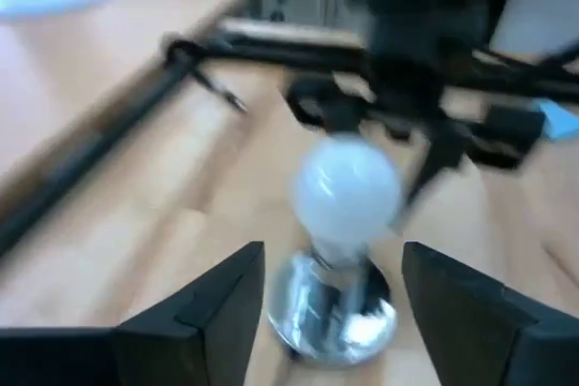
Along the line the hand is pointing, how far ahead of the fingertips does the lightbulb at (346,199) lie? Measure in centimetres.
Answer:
Approx. 6.0 cm.
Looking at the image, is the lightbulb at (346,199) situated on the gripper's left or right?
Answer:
Should be right.
